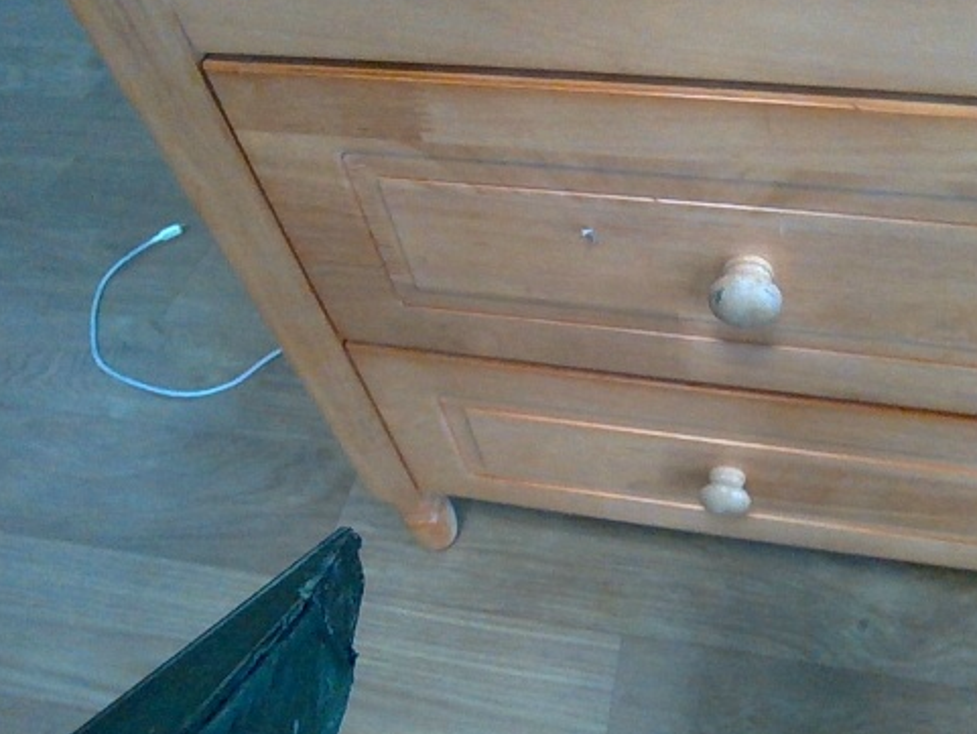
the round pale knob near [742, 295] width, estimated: 0.023 m
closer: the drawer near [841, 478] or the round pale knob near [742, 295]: The round pale knob
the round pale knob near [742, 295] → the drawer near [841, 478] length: 0.156 m
